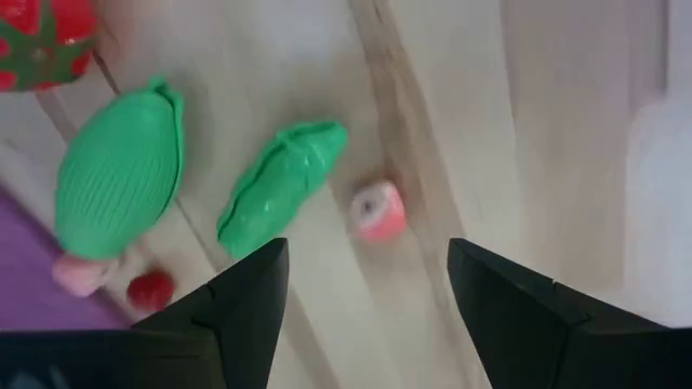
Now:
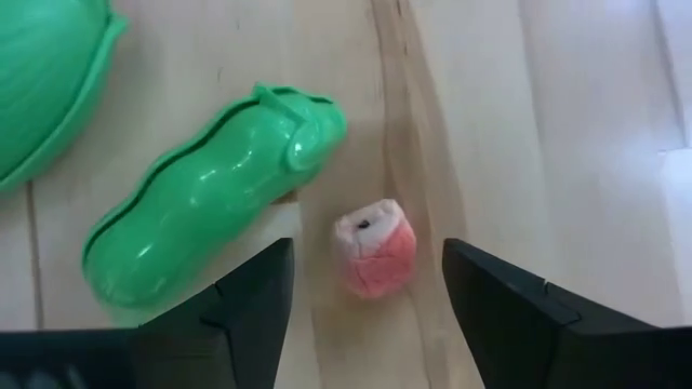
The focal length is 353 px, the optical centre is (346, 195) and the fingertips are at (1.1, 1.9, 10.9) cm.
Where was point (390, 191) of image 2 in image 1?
[389, 165]
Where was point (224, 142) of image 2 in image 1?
[269, 178]
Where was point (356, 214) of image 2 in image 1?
[363, 195]
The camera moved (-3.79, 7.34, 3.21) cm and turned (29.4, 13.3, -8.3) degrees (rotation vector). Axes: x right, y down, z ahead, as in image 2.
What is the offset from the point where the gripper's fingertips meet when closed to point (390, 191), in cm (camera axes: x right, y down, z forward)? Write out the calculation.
Match in image 1: (389, 165)
Lens distortion: small
Without the rotation = (389, 165) rotated by (-29.4, -13.3, 8.3) degrees = (295, 357)
Disparity in y = 357 − 191 = 166 px
Pixels from centre = 357 − 195 = 162 px
Depth = (focal length × move down − pixels from centre × move ahead) ÷ disparity = (353 × 7.34 − 162 × 3.21) ÷ 166 = (2591.02 − 520.02) ÷ 166 = 2071 ÷ 166 = 12.5 cm
Right of the camera = (x − centre x) × depth ÷ focal length = (390 − 346) × 12.5 ÷ 353 = 1.6 cm
Down from the camera = (y − centre y) × depth ÷ focal length = (191 − 195) × 12.5 ÷ 353 = -0.1 cm
From the fingertips = (right, down, depth) − fingertips = (1.6, -0.1, 12.5) − (1.1, 1.9, 10.9) = (0.5, -2.0, 1.6) cm
Is that point where the fingertips would close? no
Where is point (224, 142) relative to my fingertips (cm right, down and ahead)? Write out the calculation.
Match in image 1: (269, 178)
Lens distortion: small
Without the rotation = (269, 178) rotated by (-29.4, -13.3, 8.3) degrees = (150, 358)
Disparity in y = 358 − 142 = 216 px
Pixels from centre = 358 − 195 = 163 px
Depth = (focal length × move down − pixels from centre × move ahead) ÷ disparity = (353 × 7.34 − 163 × 3.21) ÷ 216 = (2591.02 − 523.23) ÷ 216 = 2067.79 ÷ 216 = 9.6 cm
Right of the camera = (x − centre x) × depth ÷ focal length = (224 − 346) × 9.6 ÷ 353 = -3.3 cm
Down from the camera = (y − centre y) × depth ÷ focal length = (142 − 195) × 9.6 ÷ 353 = -1.4 cm
From the fingertips = (right, down, depth) − fingertips = (-3.3, -1.4, 9.6) − (1.1, 1.9, 10.9) = (-4.4, -3.3, -1.3) cm
Is that point where the fingertips would close? no
